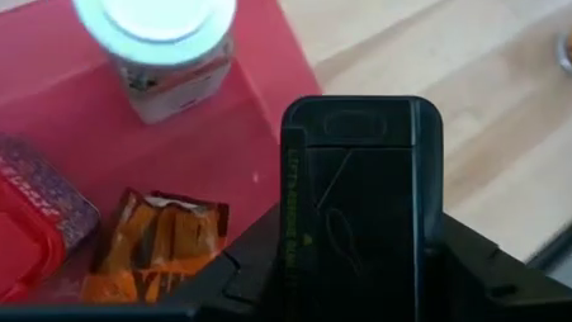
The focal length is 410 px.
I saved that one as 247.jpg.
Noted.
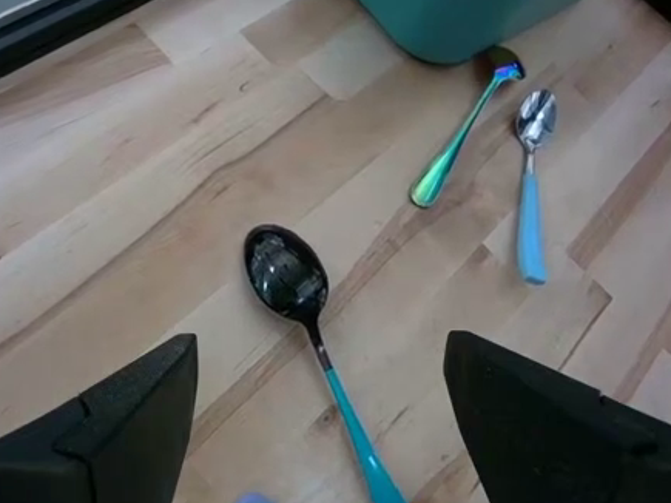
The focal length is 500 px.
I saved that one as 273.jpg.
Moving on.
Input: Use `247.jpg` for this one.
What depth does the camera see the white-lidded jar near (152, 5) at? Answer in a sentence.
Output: From the lens, the white-lidded jar near (152, 5) is about 11.2 centimeters away.
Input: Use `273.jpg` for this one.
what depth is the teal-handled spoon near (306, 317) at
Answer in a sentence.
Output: From where the picture was taken, the teal-handled spoon near (306, 317) is about 26.8 centimeters away.
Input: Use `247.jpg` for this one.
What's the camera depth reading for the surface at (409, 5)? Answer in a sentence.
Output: The distance from the camera to the surface at (409, 5) is 25.9 centimeters.
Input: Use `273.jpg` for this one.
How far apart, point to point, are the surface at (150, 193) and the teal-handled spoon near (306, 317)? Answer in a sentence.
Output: The distance of the surface at (150, 193) from the teal-handled spoon near (306, 317) is about 11.6 centimeters.
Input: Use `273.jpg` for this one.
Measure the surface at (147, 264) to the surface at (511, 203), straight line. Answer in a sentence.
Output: The direct distance between the surface at (147, 264) and the surface at (511, 203) works out to 24.4 centimeters.
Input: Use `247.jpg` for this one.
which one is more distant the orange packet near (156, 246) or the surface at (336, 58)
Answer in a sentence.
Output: Of the orange packet near (156, 246) and the surface at (336, 58), the more remote from the camera is the surface at (336, 58).
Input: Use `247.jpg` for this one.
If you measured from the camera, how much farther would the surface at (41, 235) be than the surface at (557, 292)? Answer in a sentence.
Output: Compared with the surface at (557, 292), the surface at (41, 235) is farther from the lens by 7.1 centimeters.
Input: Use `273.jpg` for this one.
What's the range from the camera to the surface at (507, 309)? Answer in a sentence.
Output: Relative to the camera, the surface at (507, 309) sits at a depth of 32.6 centimeters.
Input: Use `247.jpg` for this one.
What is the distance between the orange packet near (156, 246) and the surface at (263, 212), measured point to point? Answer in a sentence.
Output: The segment joining the orange packet near (156, 246) and the surface at (263, 212) has a length of 7.0 centimeters.
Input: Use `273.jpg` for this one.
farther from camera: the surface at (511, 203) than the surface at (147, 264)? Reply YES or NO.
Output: YES.
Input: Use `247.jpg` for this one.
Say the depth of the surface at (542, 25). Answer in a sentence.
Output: The surface at (542, 25) is at a depth of 28.8 centimeters.
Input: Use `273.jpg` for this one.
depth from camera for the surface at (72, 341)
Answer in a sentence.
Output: By my estimate, the surface at (72, 341) is 24.1 centimeters from the camera.
